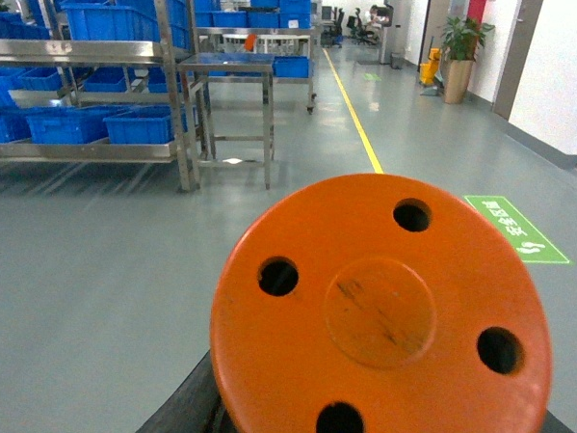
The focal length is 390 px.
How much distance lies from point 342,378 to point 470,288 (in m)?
0.032

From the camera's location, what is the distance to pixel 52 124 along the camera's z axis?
226.3 cm

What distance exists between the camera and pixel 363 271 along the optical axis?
0.268ft

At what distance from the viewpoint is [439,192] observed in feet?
0.277

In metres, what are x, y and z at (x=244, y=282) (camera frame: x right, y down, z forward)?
(-0.009, 0.014, 0.082)

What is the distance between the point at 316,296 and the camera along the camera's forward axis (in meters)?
0.081

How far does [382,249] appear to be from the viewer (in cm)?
8.3

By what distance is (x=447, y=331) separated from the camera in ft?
0.252

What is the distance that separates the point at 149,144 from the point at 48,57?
628 millimetres

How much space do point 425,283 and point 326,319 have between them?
2.2 cm

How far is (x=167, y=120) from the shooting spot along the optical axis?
2.276 m

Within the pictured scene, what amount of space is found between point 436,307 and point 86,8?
7.703 feet

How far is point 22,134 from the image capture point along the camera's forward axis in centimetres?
241.4

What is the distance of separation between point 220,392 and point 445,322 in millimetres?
47

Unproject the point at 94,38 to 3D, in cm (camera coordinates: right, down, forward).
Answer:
(-97.5, -89.9, 199.1)

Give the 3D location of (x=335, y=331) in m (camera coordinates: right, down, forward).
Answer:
(0.010, 0.023, 0.077)

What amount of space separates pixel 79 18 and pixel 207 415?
7.772 ft

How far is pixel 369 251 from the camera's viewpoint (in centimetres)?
8.3
